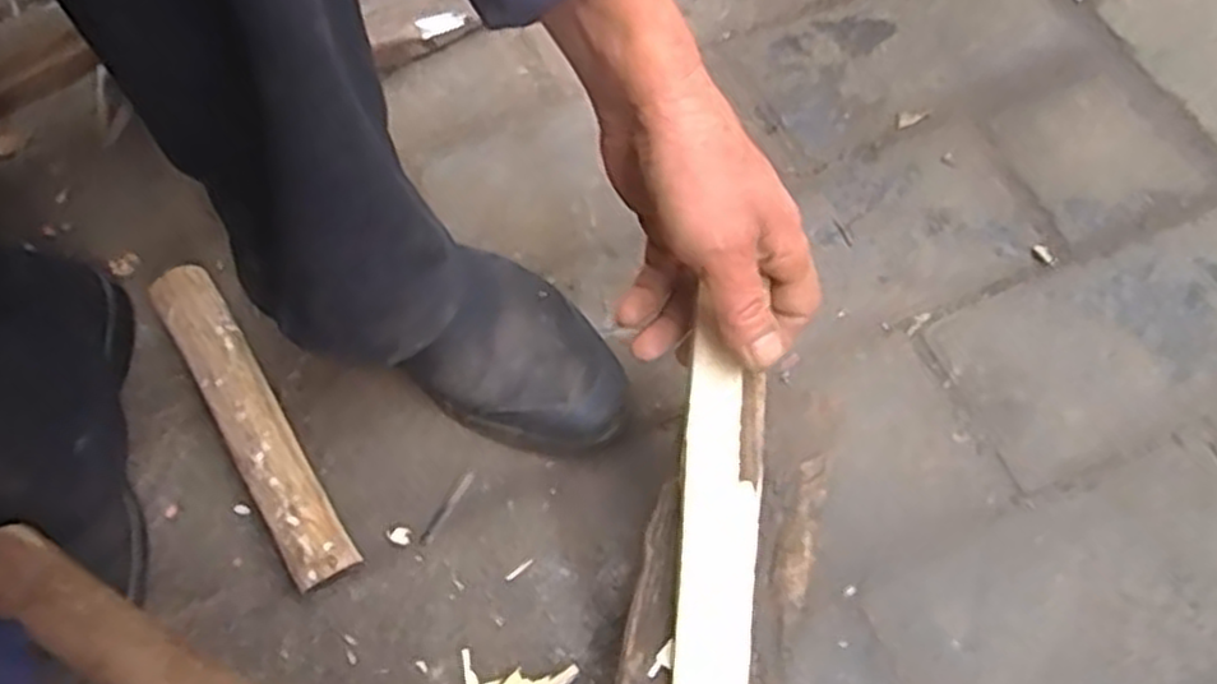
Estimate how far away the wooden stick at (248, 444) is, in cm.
54.4
